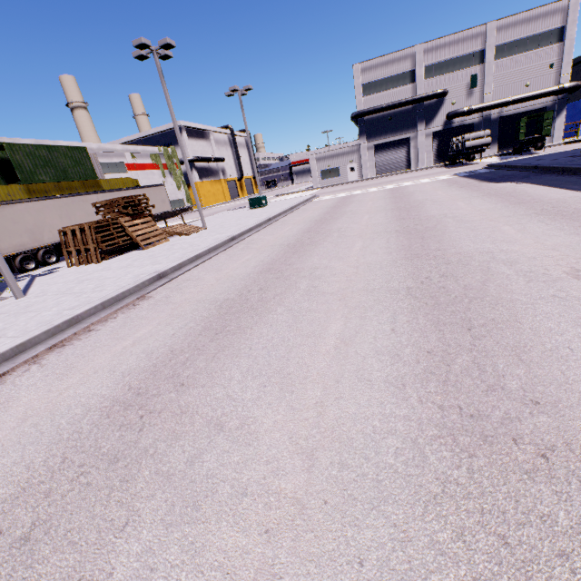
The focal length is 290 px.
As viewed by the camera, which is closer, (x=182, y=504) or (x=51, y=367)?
(x=182, y=504)

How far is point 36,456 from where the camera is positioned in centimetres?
306

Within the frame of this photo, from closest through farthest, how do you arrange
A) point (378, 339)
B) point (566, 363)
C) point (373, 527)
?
point (373, 527) → point (566, 363) → point (378, 339)

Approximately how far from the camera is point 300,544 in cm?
188

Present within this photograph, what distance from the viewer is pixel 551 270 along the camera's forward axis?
4809 millimetres

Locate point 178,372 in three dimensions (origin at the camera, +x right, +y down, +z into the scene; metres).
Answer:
(-1.56, 1.15, 4.05)

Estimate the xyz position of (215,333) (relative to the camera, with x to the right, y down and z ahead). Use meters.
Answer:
(-1.28, 0.74, 4.97)

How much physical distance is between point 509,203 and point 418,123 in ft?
126

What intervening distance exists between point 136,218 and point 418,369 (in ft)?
52.9

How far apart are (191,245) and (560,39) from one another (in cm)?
5015

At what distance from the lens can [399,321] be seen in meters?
4.21

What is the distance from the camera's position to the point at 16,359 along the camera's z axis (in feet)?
17.6

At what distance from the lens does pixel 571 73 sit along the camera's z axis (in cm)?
4556

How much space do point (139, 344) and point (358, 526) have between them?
4.52m

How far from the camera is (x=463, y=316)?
13.2ft

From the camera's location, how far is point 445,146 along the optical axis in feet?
136

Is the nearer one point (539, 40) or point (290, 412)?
point (290, 412)

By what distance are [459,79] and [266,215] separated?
3758cm

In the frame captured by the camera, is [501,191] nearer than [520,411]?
No

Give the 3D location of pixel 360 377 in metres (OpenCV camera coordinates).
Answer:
(0.79, 0.97, 3.27)

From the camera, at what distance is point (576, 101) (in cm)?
4475

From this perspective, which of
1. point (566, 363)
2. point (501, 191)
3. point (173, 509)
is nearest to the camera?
point (173, 509)

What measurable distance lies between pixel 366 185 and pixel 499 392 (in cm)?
3310
